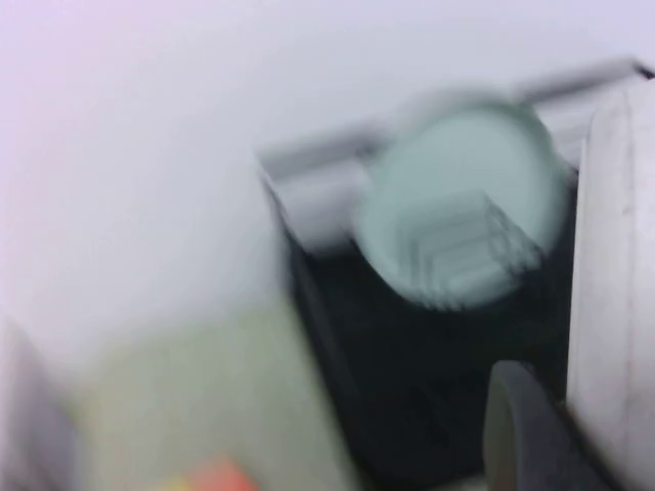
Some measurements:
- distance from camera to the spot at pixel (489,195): 57 centimeters
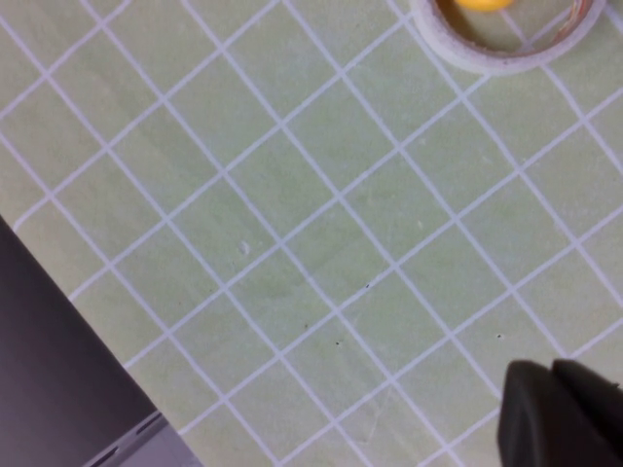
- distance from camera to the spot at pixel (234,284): 32 centimeters
